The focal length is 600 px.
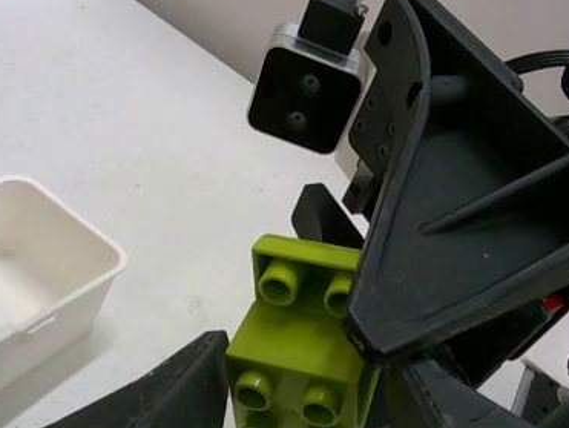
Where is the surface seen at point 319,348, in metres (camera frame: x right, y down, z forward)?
(0.008, 0.031, 0.135)

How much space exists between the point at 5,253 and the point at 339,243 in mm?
282

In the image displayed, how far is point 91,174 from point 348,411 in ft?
1.410

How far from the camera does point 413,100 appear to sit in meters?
0.169

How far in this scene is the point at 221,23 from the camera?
0.809 meters

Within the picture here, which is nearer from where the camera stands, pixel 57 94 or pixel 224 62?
pixel 57 94

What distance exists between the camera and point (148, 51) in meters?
0.726

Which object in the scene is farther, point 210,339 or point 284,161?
point 284,161

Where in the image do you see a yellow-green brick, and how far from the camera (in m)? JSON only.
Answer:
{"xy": [296, 355], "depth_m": 0.134}

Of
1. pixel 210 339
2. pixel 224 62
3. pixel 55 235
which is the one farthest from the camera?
pixel 224 62

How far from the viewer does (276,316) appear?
14.3 centimetres

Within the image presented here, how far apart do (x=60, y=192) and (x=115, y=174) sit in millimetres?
56

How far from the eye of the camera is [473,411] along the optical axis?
0.087m

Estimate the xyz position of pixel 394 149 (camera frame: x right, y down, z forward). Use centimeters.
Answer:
(2.9, -1.6, 15.6)

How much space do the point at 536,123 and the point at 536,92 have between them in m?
0.533

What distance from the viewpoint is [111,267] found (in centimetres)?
38.2

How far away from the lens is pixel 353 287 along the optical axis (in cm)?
12.3

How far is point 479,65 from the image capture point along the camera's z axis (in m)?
0.169
